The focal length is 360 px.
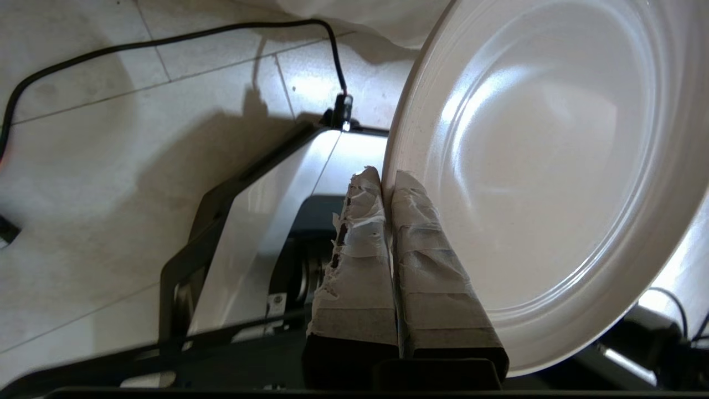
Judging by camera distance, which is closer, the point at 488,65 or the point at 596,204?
the point at 488,65

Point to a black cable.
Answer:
(165, 41)

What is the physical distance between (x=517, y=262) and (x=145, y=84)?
604 mm

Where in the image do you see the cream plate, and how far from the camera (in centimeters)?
[554, 166], 17.4 centimeters

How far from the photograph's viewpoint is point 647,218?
190 mm

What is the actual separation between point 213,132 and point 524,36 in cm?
59.0

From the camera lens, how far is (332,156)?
489 millimetres

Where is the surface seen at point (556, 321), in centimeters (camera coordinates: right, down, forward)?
(10.5, 6.2, 18.7)

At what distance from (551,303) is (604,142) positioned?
0.286 ft

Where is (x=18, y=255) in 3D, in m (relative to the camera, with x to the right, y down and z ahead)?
(-0.532, 0.081, 0.562)

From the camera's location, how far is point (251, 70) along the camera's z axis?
632 mm

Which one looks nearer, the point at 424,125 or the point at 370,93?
the point at 424,125

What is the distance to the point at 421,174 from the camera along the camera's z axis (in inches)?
5.83

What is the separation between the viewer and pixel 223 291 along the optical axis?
1.612 feet

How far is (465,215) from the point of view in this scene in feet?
0.548

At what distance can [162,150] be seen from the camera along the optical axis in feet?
1.988

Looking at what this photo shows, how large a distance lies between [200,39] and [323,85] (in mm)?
228

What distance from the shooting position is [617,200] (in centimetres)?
19.1

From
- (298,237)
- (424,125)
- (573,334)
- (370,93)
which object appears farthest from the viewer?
(370,93)
